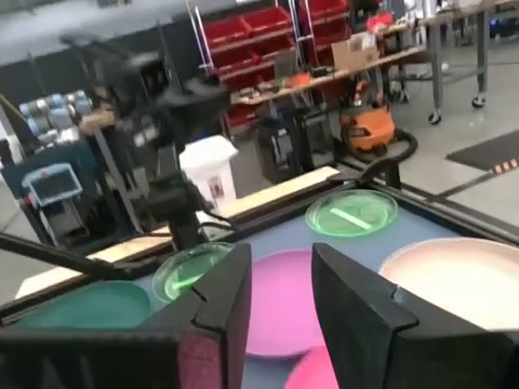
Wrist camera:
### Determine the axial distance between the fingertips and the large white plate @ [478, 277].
258 mm

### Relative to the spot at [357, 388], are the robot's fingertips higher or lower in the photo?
higher

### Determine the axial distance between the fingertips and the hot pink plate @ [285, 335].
230 mm

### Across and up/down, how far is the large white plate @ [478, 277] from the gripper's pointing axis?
right 265 mm / down 180 mm

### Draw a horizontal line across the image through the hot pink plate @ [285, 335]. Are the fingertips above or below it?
above

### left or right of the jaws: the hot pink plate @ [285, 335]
right

